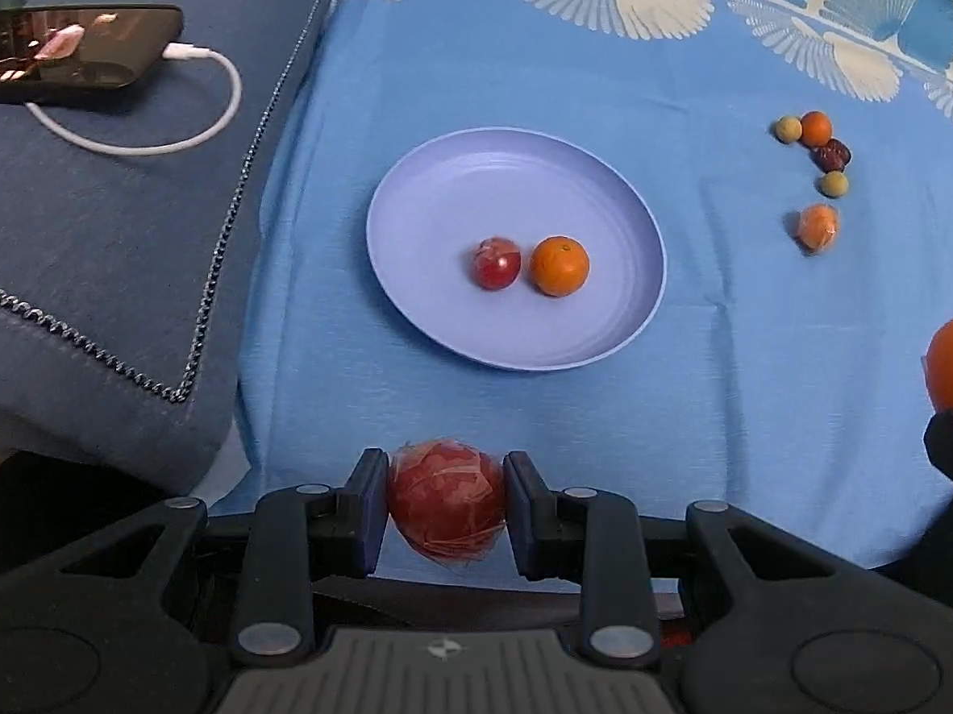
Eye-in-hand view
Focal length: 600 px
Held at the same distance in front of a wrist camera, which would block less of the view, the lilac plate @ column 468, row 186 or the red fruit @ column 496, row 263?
the red fruit
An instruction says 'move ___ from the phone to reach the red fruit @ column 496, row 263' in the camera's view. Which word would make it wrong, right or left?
left
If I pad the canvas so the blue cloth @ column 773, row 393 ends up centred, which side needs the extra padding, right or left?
right
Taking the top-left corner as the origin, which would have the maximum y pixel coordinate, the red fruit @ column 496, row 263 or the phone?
the red fruit
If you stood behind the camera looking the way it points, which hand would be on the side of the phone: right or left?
left
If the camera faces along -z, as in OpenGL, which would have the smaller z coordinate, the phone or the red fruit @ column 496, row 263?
the red fruit
